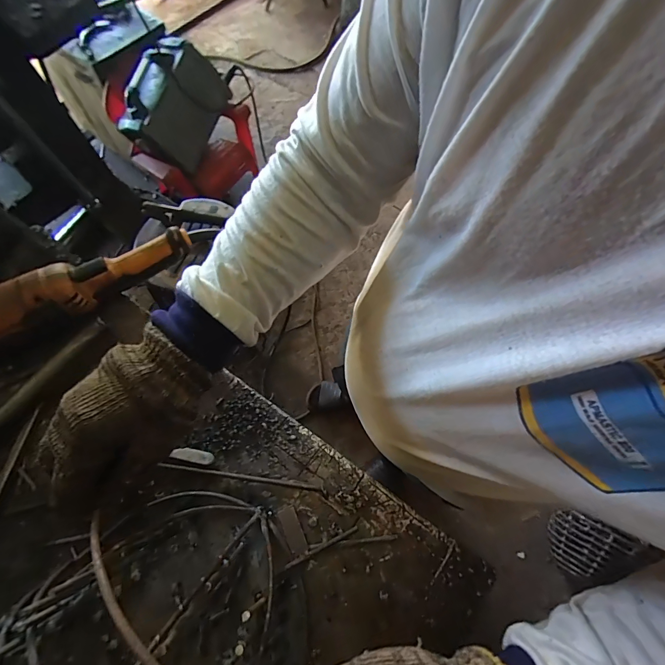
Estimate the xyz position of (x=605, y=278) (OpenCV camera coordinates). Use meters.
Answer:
(0.123, -0.024, 0.164)

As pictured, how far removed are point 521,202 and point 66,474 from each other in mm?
330

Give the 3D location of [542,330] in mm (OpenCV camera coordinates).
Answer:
(111, -1, 191)

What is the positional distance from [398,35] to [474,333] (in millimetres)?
179

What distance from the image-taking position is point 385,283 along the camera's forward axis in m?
0.307

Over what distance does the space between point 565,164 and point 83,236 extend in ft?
5.964

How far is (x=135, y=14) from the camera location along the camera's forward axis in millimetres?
1340

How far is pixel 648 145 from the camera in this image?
13.6cm

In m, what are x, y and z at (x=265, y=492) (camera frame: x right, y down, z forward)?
(-0.067, 0.159, 0.361)

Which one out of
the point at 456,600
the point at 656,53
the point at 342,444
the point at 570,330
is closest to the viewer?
the point at 656,53

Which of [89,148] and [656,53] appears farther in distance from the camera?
[89,148]

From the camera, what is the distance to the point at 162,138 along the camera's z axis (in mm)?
1296

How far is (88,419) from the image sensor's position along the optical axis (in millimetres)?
255

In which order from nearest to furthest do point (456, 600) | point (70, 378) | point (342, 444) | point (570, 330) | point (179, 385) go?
1. point (570, 330)
2. point (179, 385)
3. point (456, 600)
4. point (70, 378)
5. point (342, 444)

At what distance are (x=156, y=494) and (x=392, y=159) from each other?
381mm

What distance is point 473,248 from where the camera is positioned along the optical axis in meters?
0.209

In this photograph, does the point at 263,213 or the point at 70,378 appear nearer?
the point at 263,213

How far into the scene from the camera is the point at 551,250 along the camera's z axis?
177mm

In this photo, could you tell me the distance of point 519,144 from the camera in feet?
0.538

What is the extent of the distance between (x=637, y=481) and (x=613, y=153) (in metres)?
0.150

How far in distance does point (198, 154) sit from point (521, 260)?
1.536 metres

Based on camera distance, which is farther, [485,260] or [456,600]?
[456,600]

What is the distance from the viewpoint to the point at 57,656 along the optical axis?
326mm
